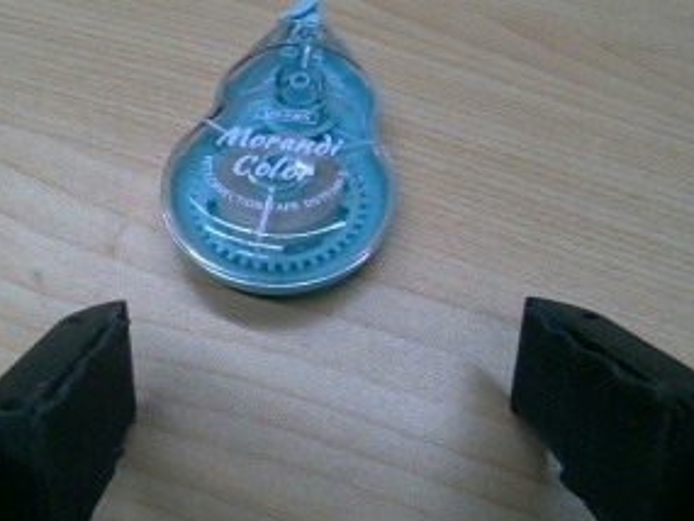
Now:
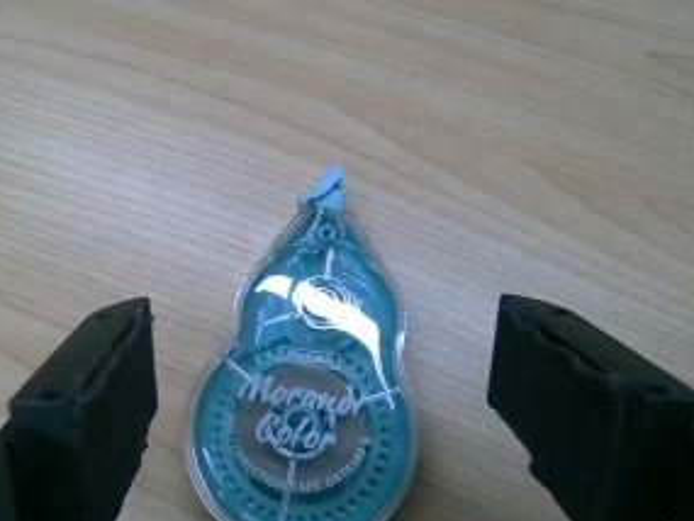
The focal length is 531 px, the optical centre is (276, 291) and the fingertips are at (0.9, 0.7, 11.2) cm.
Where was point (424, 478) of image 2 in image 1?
[404, 245]
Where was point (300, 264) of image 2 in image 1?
[279, 61]
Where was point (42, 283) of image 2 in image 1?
[24, 100]
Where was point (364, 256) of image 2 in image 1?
[340, 57]
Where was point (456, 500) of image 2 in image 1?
[436, 263]
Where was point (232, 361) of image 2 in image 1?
[212, 122]
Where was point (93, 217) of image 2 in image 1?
[77, 53]
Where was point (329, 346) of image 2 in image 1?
[307, 110]
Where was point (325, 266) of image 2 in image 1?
[302, 60]
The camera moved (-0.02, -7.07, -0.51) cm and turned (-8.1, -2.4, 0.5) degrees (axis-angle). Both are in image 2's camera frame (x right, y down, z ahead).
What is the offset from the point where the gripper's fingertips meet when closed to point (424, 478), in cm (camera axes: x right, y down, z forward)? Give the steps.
Match in image 1: (404, 245)
Lens distortion: small
Corrected for the turn = (404, 245) rotated by (8.1, 2.4, -0.5) degrees = (430, 166)
Parallax in y = 166 − 478 = -312 px
Pixels from centre = 166 − 291 = -125 px
Depth = (focal length × move down − pixels from centre × move ahead) ÷ parallax = (531 × (-7.07) − (-125) × (-0.51)) ÷ (-312) = (-3754.17 − 63.75) ÷ (-312) = -3817.92 ÷ (-312) = 12.2 cm
Right of the camera = (x − centre x) × depth ÷ focal length = (424 − 276) × 12.2 ÷ 531 = 3.4 cm
Down from the camera = (y − centre y) × depth ÷ focal length = (478 − 291) × 12.2 ÷ 531 = 4.3 cm
From the fingertips = (right, down, depth) − fingertips = (3.4, 4.3, 12.2) − (0.9, 0.7, 11.2) = (2.5, 3.6, 1.0) cm
Between the fingers? no
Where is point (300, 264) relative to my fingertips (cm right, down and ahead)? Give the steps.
Match in image 1: (279, 61)
Lens distortion: small
Corrected for the turn = (279, 61) rotated by (8.1, 2.4, -0.5) degrees = (300, -35)
Parallax in y = -35 − 264 = -299 px
Pixels from centre = -35 − 291 = -326 px
Depth = (focal length × move down − pixels from centre × move ahead) ÷ parallax = (531 × (-7.07) − (-326) × (-0.51)) ÷ (-299) = (-3754.17 − 166.26) ÷ (-299) = -3920.43 ÷ (-299) = 13.1 cm
Right of the camera = (x − centre x) × depth ÷ focal length = (300 − 276) × 13.1 ÷ 531 = 0.6 cm
Down from the camera = (y − centre y) × depth ÷ focal length = (264 − 291) × 13.1 ÷ 531 = -0.7 cm
From the fingertips = (right, down, depth) − fingertips = (0.6, -0.7, 13.1) − (0.9, 0.7, 11.2) = (-0.3, -1.4, 1.9) cm
Between the fingers? no
